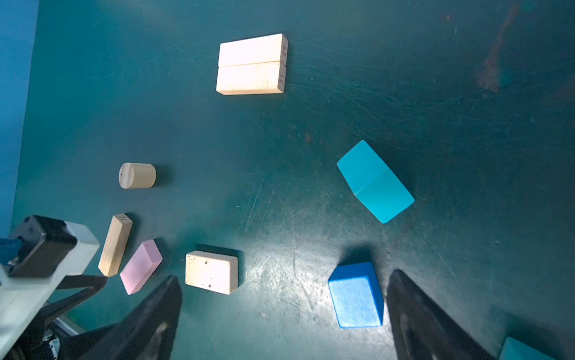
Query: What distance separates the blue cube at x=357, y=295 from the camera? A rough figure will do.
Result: Roughly 7 in from the viewpoint.
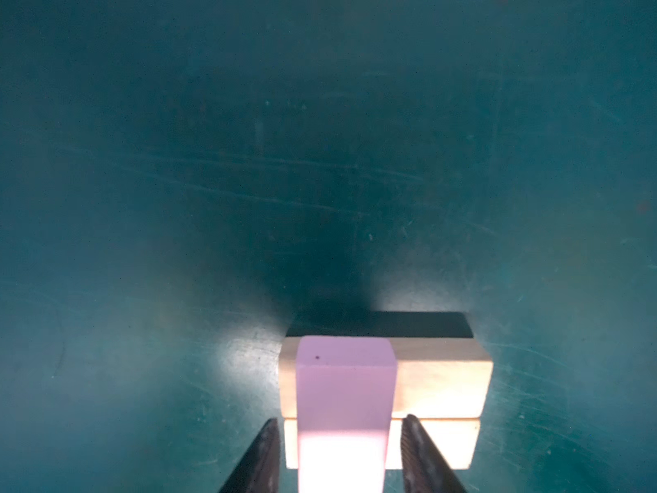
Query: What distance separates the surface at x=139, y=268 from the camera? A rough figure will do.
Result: Roughly 4 in from the viewpoint.
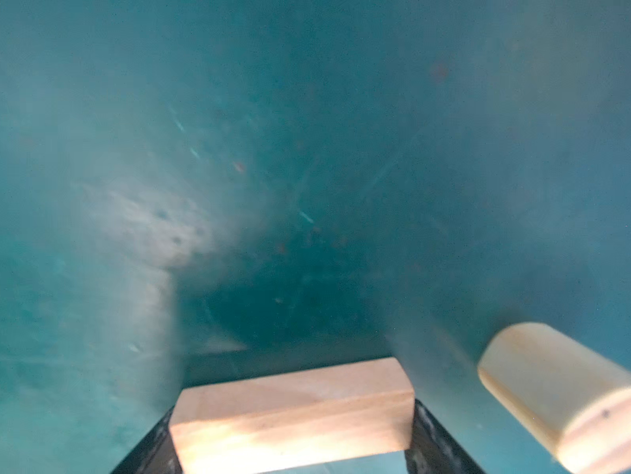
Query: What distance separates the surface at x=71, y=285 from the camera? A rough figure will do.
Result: Roughly 3 in from the viewpoint.
